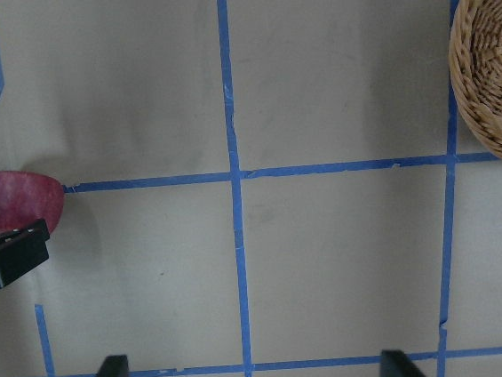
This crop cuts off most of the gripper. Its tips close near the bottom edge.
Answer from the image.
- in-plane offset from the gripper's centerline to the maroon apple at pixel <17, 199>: left: 0.213 meters, then up: 0.047 meters
